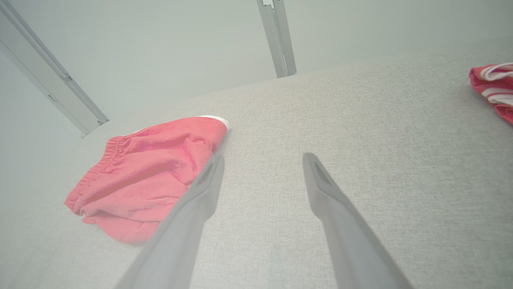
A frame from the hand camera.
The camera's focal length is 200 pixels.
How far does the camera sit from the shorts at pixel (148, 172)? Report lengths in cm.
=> 21.4 centimetres
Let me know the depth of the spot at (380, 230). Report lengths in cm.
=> 14.0 centimetres
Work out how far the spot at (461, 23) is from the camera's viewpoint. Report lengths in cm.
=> 45.5 centimetres
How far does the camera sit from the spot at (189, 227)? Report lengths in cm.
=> 7.0 centimetres
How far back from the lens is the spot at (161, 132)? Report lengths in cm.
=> 26.5 centimetres
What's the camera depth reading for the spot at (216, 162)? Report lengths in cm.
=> 10.0 centimetres
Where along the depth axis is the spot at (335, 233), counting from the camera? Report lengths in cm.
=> 6.9 centimetres
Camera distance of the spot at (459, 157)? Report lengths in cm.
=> 15.7 centimetres
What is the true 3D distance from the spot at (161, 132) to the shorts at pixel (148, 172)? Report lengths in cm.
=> 7.0 centimetres
